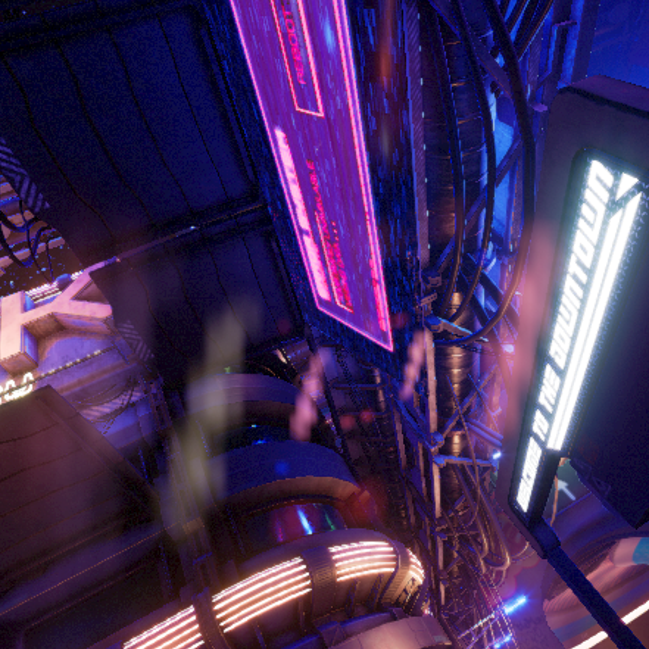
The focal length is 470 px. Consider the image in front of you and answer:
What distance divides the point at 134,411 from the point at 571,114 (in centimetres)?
1347

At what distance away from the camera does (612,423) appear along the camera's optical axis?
3.34m

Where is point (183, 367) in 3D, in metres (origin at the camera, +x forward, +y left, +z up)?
(13.39, 3.84, -1.26)

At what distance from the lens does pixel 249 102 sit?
9149mm

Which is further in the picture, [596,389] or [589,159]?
[596,389]

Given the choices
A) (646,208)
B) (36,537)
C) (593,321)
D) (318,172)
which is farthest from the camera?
(36,537)

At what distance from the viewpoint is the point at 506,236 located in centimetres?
864

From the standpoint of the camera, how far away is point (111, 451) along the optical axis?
33.0 feet

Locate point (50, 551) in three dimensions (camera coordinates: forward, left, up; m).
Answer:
(10.74, 6.13, -5.17)

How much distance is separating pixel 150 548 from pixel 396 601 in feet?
19.6

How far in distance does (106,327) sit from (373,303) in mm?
8741

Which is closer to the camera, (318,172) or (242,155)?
(318,172)

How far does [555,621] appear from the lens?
140ft

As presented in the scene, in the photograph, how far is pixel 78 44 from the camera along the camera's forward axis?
8.97 meters

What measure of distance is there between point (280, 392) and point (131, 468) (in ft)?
17.5

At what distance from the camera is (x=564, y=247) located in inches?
127

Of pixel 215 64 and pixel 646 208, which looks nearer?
pixel 646 208

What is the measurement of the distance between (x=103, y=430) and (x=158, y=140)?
7.89 metres

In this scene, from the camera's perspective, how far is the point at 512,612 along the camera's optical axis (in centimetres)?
2544

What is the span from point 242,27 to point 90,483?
913cm

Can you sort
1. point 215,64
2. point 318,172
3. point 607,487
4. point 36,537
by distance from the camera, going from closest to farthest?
point 607,487, point 318,172, point 215,64, point 36,537

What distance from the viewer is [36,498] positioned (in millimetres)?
9954

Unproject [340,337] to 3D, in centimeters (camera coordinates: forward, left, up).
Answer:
(1198, -45, -40)
